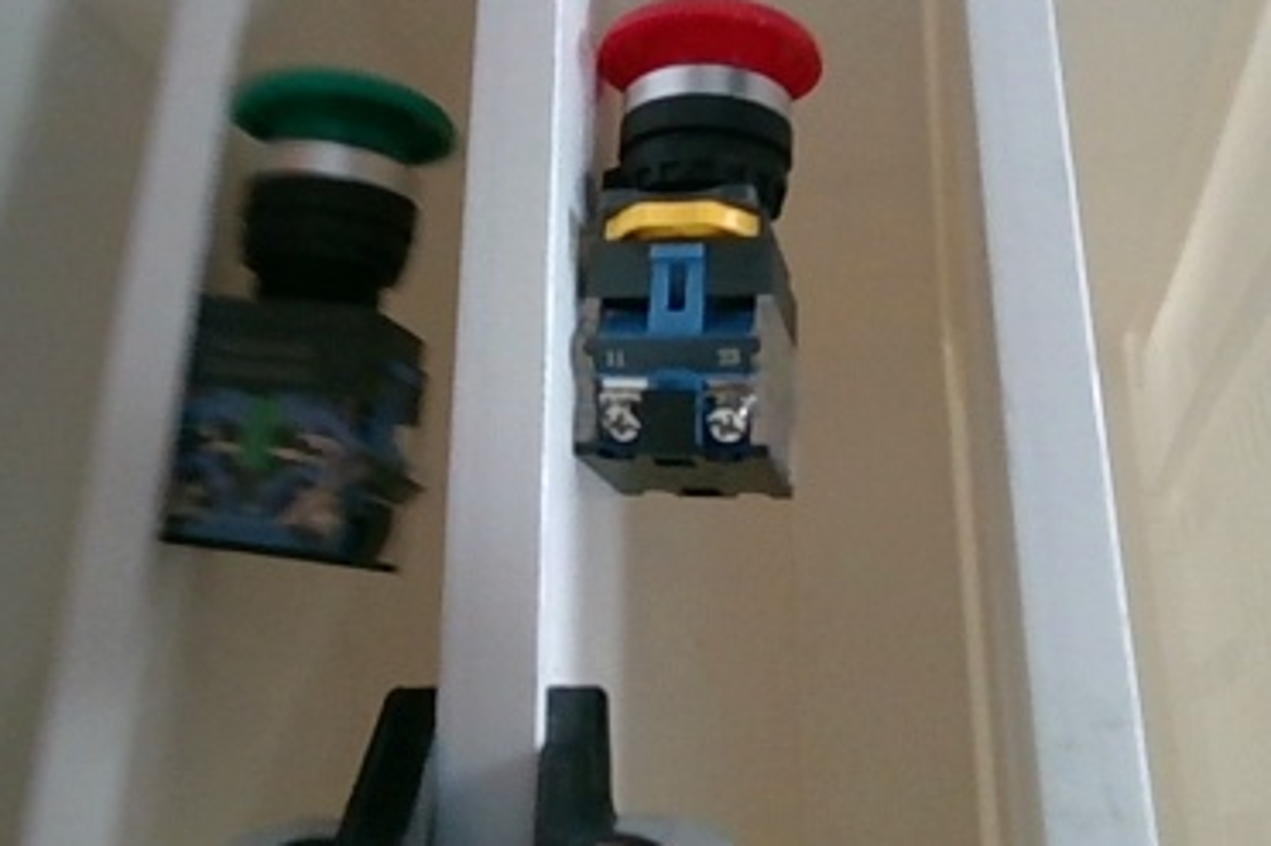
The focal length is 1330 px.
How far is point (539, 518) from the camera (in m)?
0.153
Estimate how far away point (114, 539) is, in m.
0.193
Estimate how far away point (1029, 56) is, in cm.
18.9
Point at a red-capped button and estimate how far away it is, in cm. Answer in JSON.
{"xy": [710, 29], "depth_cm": 19.2}
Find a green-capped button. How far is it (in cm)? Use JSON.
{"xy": [299, 104], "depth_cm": 21.1}
